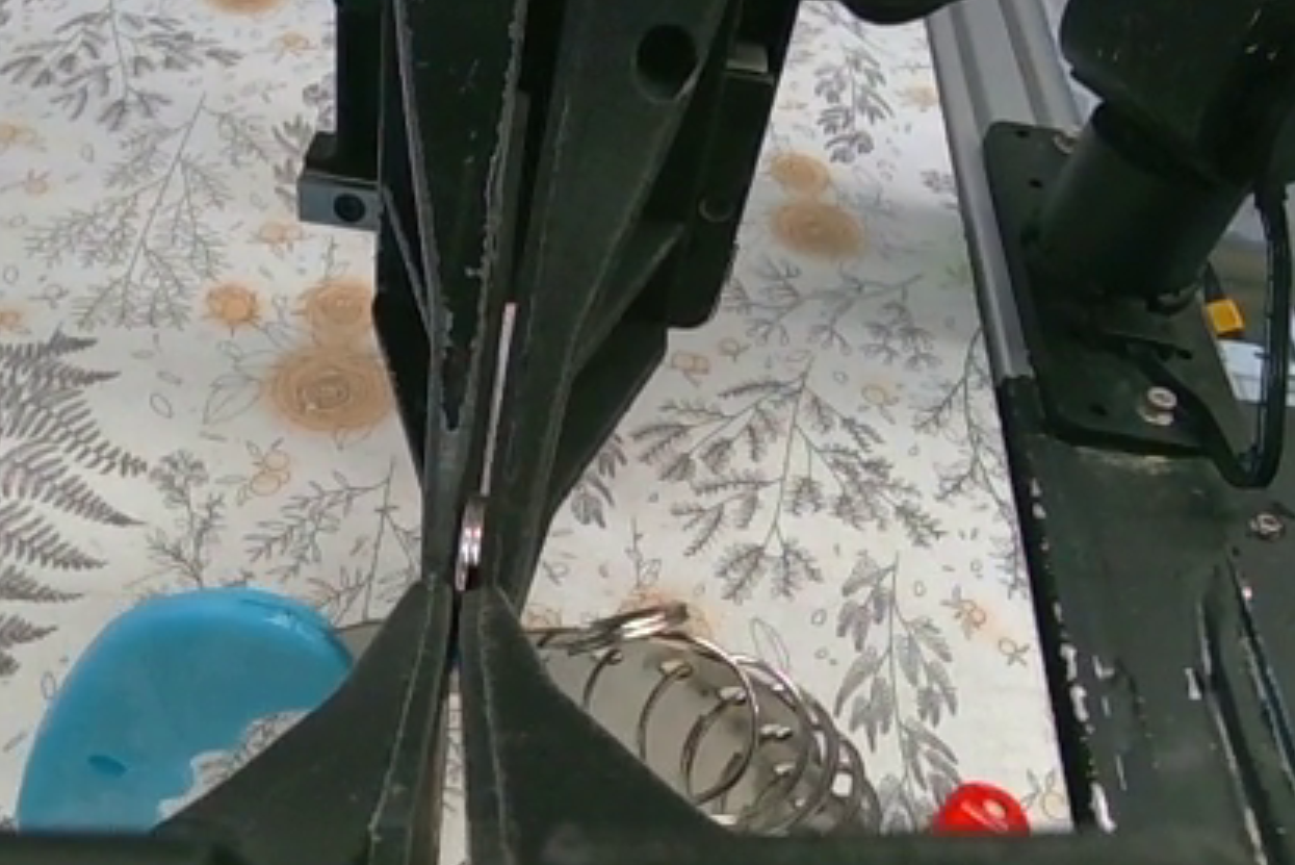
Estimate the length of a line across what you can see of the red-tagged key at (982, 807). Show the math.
Real size: about 2.2 cm
Edge pixels: (940, 807), (1021, 807)
Size in the image = 1021 - 940 = 81 px
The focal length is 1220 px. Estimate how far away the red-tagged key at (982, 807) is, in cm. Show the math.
Depth = focal length * real size / size in the image = 1220 * 2.2 / 81 = 33.1 cm
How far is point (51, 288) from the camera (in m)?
0.44
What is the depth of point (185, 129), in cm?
51.2
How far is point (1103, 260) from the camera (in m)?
0.46
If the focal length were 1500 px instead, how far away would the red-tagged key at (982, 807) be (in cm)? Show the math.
Depth = focal length * real size / size in the image = 1500 * 2.2 / 81 = 40.7 cm
